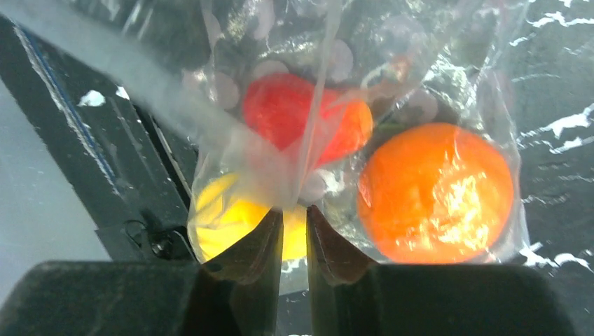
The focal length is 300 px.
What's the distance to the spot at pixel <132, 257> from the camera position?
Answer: Roughly 31.8 centimeters
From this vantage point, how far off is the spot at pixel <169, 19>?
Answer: Roughly 20.5 centimeters
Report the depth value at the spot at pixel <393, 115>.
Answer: Roughly 19.0 centimeters
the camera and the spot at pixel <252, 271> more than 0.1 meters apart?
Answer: No
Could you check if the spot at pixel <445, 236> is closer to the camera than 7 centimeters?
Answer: No
